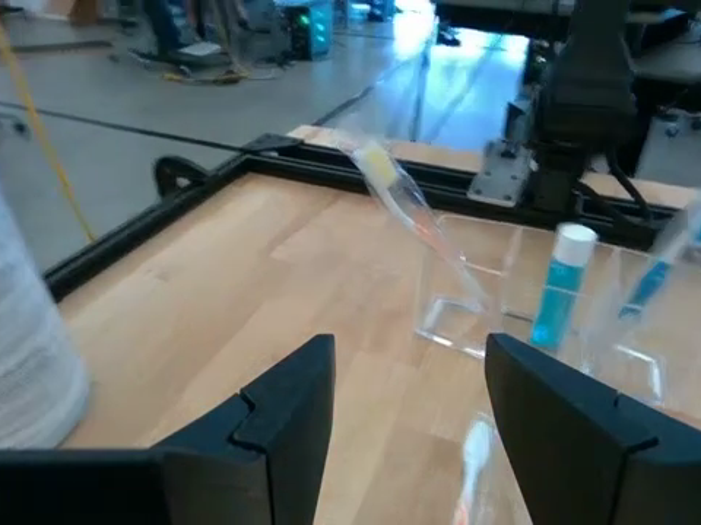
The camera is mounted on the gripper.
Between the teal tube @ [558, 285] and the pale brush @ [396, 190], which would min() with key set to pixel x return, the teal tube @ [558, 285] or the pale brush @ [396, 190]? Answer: The pale brush.
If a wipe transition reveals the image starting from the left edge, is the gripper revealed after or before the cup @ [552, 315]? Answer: Before.
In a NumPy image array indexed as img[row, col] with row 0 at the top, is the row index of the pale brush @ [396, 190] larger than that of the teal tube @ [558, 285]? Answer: No.
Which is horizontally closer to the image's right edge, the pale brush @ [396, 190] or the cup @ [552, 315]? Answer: The cup.
